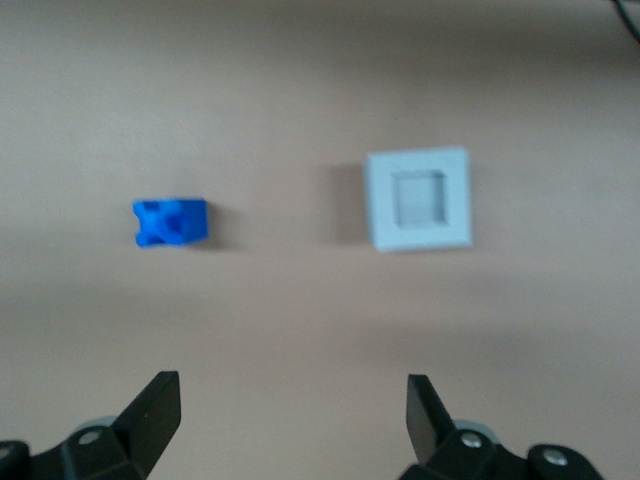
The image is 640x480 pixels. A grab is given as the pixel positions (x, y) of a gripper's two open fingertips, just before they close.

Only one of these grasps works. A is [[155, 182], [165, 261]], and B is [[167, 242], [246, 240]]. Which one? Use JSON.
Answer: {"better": "A", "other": "finger_hits_object"}

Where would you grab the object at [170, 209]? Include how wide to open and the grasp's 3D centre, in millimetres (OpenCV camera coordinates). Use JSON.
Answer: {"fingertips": [[158, 256], [189, 192]], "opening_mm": 73, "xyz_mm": [-152, -16, 389]}

